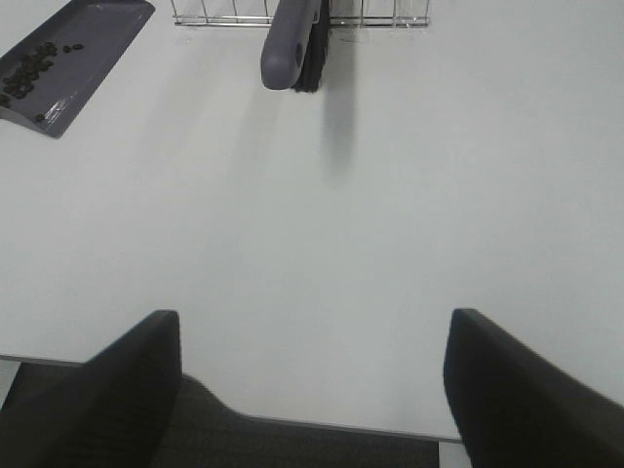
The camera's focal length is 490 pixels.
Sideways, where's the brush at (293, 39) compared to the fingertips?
left by 0.7 centimetres
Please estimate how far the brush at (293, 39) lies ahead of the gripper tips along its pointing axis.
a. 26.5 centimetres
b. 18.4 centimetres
a
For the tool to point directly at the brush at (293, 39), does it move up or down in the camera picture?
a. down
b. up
b
